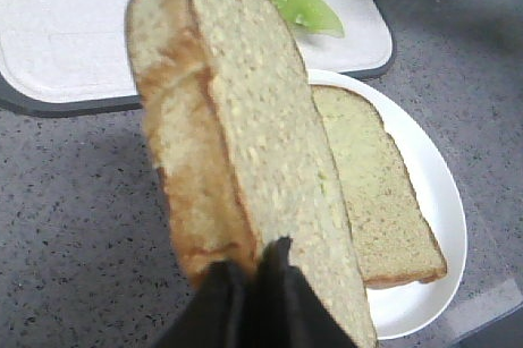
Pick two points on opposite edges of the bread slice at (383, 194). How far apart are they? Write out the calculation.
True span ≈ 13.4 cm
Edge pixels: (354, 93), (408, 281)
Span in the image = sqrt((408 - 354)^2 + (281 - 93)^2) = 196 px
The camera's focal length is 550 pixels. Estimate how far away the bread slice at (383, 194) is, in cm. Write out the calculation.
Distance = focal length * true span / span in the image = 550 * 13.4 / 196 = 37.6 cm
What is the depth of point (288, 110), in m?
0.16
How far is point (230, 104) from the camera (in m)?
0.12
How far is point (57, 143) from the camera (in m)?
0.31
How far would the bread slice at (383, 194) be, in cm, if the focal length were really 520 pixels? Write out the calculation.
Distance = focal length * true span / span in the image = 520 * 13.4 / 196 = 35.6 cm
